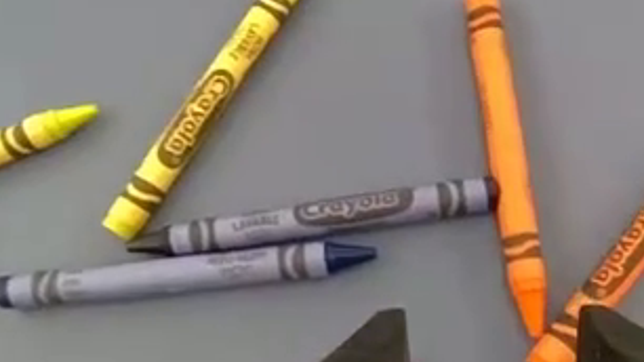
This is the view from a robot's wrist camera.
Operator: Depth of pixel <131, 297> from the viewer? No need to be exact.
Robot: 7 inches
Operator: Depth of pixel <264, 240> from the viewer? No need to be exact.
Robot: 7 inches
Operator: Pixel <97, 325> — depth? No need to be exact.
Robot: 7 inches
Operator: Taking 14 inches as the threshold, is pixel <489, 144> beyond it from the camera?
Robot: no
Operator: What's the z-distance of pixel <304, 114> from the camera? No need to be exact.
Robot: 7 inches
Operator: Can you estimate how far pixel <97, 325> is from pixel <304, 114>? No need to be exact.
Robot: 3 inches
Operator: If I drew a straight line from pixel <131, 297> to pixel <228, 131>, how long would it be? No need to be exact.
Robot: 2 inches
